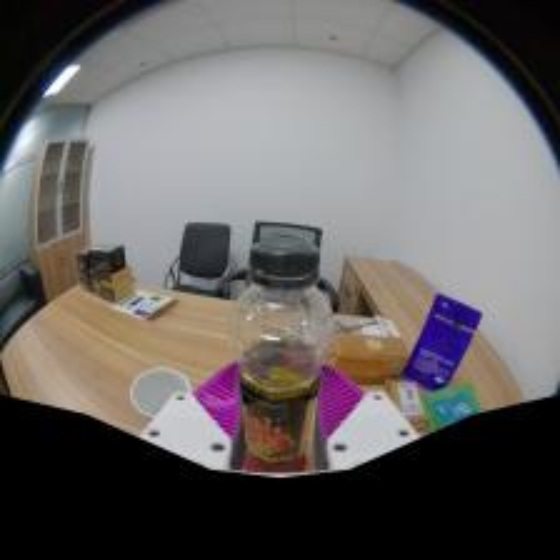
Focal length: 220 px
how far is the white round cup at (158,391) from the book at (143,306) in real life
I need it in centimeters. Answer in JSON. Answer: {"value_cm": 38.7}
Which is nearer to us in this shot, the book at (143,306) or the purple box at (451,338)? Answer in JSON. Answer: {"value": "purple box"}
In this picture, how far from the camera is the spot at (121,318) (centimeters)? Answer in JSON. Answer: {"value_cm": 47.2}
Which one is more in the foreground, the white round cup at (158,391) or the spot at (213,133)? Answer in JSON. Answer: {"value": "white round cup at (158,391)"}
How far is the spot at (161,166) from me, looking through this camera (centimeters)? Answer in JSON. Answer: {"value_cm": 152.6}
